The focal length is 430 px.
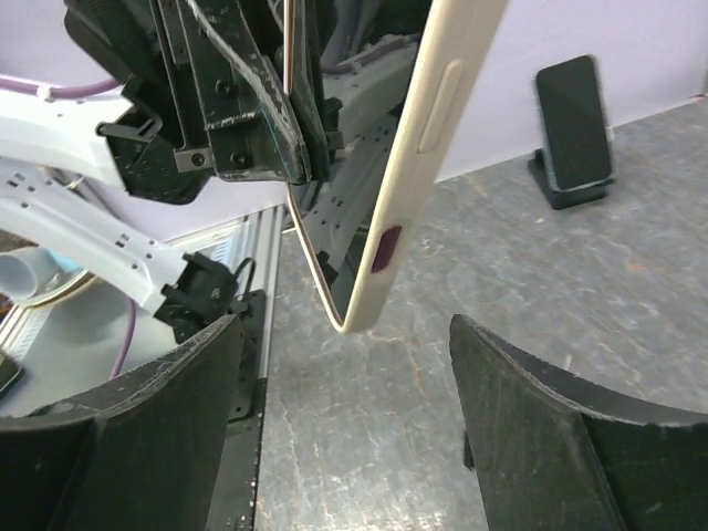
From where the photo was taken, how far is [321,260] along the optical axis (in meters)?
0.141

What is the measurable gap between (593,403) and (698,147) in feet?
2.130

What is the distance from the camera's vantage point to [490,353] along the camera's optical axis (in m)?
0.108

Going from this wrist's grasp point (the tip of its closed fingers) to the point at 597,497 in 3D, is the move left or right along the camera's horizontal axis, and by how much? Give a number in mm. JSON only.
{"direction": "right", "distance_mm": 39}

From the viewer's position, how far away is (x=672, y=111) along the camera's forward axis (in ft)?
2.021

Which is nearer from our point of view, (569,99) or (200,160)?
(200,160)

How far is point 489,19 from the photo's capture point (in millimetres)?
60

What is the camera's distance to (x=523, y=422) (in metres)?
0.088

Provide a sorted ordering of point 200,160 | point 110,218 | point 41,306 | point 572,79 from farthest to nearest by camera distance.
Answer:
point 41,306 → point 572,79 → point 110,218 → point 200,160

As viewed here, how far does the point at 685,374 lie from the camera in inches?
14.81

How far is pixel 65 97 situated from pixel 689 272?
589 mm

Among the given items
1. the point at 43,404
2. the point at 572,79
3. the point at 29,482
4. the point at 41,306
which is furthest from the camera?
the point at 41,306

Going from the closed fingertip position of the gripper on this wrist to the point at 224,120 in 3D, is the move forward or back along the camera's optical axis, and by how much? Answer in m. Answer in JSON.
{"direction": "forward", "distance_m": 0.032}

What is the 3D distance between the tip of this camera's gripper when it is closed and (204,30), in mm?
129

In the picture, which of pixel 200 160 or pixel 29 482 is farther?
pixel 200 160

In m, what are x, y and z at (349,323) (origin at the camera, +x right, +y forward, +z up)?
(-0.001, 0.133, -0.017)

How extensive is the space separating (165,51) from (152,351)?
540mm

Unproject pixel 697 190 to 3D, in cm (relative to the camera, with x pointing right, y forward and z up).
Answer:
(40.8, 50.6, 8.9)

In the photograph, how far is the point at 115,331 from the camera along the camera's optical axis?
692mm

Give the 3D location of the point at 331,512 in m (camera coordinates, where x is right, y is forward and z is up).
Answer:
(-0.019, 0.395, -0.227)

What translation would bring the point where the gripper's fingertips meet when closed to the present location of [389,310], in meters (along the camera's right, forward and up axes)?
(0.049, 0.388, -0.033)

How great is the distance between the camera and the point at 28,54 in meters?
0.615

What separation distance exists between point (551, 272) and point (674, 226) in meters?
0.145

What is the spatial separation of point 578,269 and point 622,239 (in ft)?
0.218

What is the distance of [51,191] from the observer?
409mm

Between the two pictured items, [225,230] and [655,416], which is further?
[225,230]

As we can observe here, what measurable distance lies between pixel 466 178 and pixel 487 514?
605 mm
